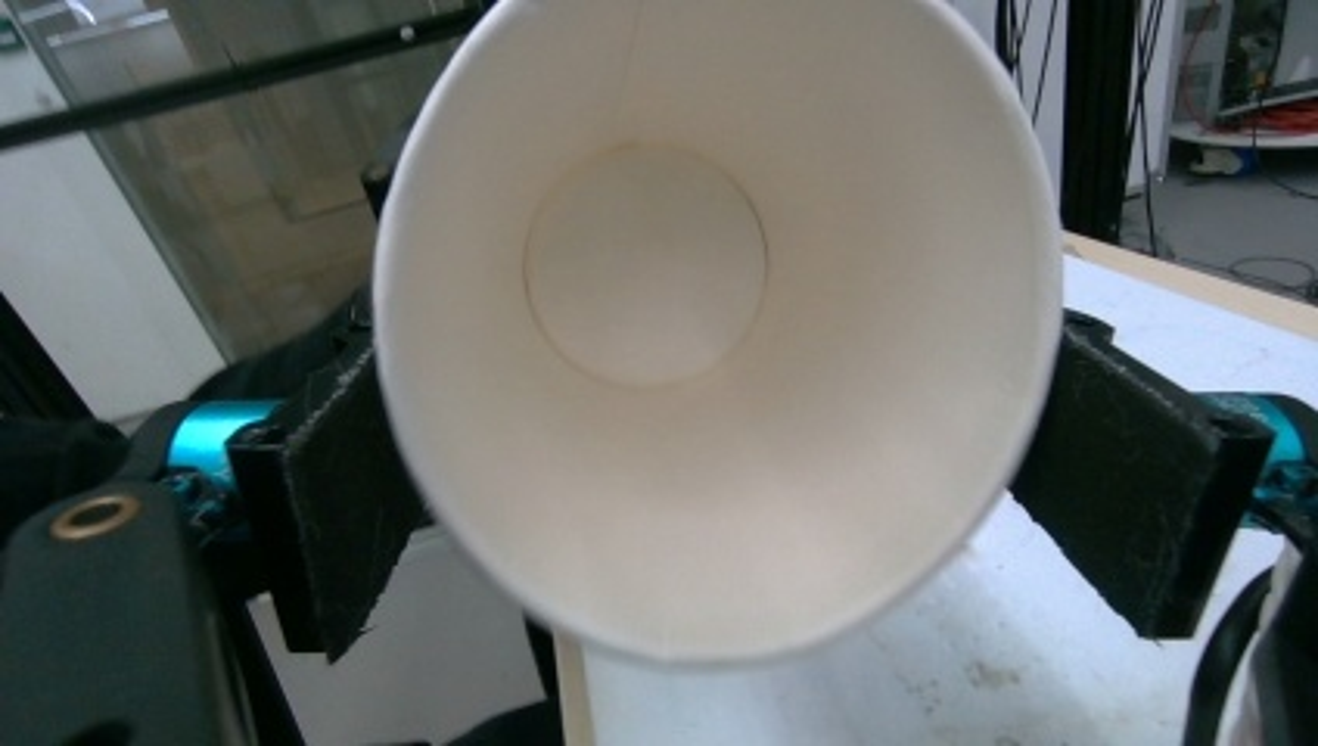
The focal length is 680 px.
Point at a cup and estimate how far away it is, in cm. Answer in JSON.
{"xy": [707, 312], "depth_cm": 14.6}
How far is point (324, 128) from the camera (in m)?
2.09
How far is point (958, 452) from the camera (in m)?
0.09
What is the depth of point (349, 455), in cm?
7.7
